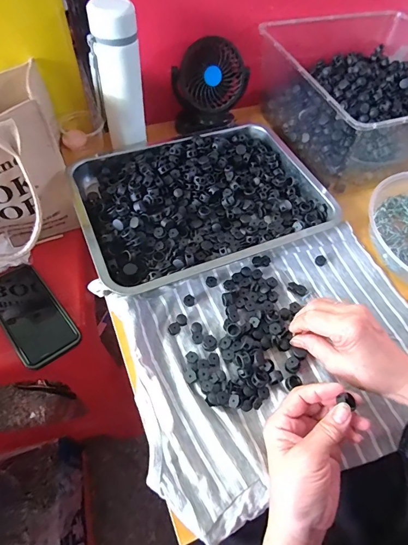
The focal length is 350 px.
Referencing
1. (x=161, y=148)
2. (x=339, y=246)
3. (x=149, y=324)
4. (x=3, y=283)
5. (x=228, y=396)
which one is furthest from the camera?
(x=3, y=283)

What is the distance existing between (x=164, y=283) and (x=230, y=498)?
0.762ft

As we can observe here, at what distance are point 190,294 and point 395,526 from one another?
1.101 ft

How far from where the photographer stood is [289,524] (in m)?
0.29

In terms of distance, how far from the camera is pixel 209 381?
1.249 ft

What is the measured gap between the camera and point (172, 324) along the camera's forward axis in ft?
1.36

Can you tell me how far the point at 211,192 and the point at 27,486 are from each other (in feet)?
1.87

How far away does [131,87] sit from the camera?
0.49 meters

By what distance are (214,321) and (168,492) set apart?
0.18 m

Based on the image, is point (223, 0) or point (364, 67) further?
point (364, 67)

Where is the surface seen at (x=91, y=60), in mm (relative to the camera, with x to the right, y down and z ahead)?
(-152, -287, 472)

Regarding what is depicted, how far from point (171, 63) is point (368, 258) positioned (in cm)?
44.8

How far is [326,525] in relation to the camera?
11.78 inches

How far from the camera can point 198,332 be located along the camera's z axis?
0.41 meters

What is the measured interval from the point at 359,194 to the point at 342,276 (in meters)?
0.17

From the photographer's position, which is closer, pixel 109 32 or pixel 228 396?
pixel 228 396

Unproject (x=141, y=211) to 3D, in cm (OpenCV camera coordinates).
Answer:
(-8.5, -8.3, 47.3)

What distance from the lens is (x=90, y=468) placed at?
799 millimetres

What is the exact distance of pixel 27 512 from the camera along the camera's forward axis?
1.859 feet

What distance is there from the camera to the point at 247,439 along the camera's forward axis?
35.2 centimetres

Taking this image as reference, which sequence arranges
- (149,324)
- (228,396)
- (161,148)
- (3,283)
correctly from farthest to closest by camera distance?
(3,283) → (161,148) → (149,324) → (228,396)

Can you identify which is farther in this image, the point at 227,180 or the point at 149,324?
the point at 227,180

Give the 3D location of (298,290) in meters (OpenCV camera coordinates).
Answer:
(0.123, 0.023, 0.450)
